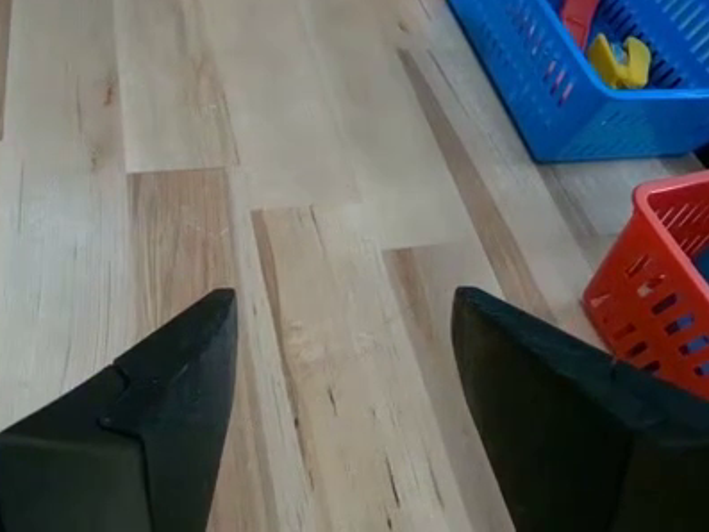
What's the remaining forward stroke to the red basket at <663, 320>, in millimetres? 64
the move, not forward, that aims the claw at the red basket at <663, 320>, in millimetres? 105 to the right; 41 down
